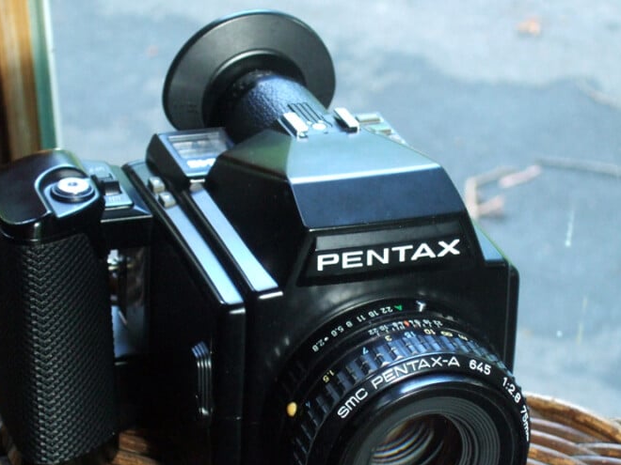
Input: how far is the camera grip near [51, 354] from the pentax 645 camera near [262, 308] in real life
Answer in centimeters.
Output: I get 7.6 cm.
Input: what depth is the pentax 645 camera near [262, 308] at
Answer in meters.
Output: The pentax 645 camera near [262, 308] sits about 0.578 m away.
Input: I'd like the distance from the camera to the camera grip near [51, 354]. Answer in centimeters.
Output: It's about 60.3 cm away.
